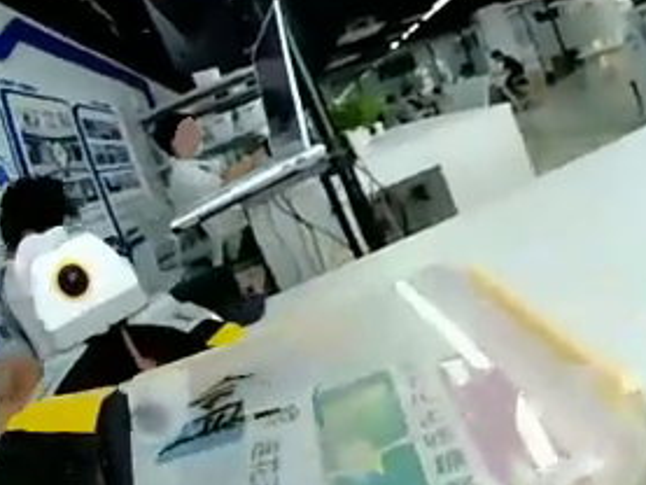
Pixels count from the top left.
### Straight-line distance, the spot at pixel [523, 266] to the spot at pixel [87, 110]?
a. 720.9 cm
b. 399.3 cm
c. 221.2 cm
b

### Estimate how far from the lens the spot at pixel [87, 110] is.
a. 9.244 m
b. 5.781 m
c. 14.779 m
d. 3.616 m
d

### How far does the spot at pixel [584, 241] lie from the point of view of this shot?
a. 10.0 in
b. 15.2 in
b

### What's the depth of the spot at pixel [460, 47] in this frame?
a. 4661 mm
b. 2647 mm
a

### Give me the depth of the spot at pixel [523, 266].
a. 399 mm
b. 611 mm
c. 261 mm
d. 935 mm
a

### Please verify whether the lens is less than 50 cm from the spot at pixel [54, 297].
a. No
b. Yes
b

